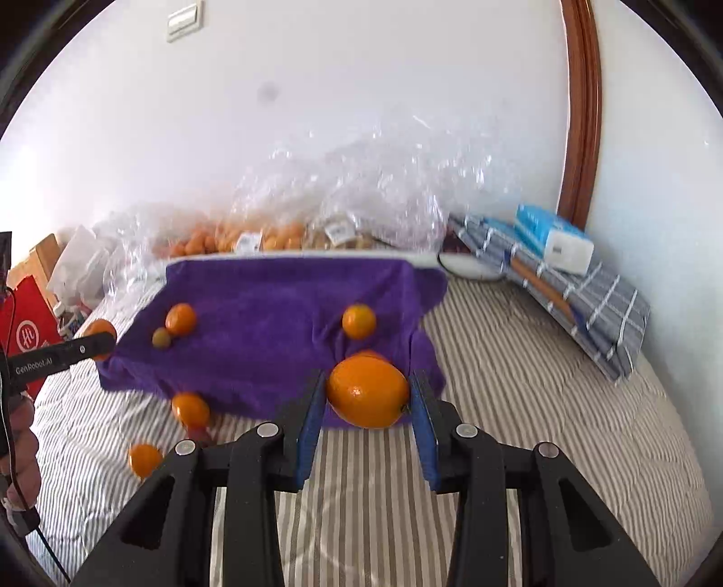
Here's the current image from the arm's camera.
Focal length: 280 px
If you number the objects in this photo along a horizontal line so that the smooth orange seen at (367, 392) gets a smaller number than the tissue pack, do you start counting from the left or right?
Answer: left
If the smooth orange seen at (367, 392) and the tissue pack got mixed up and traded places, where would the smooth orange seen at (367, 392) sit relative to the tissue pack afterward, right or left?
Answer: right
Which thirds line would the folded checked cloth seen at (583, 298) have to cross the centre of the frame to reach: right or left?
Answer: left
Would the smooth orange seen at (367, 392) lead if the smooth orange seen at (367, 392) and the tissue pack got reeled in toward the camera together?
Answer: yes
Suppose a depth-based mist overlay is applied to the picture. Which of the tissue pack or the smooth orange seen at (367, 392) would be hidden less by the mist?
Answer: the smooth orange
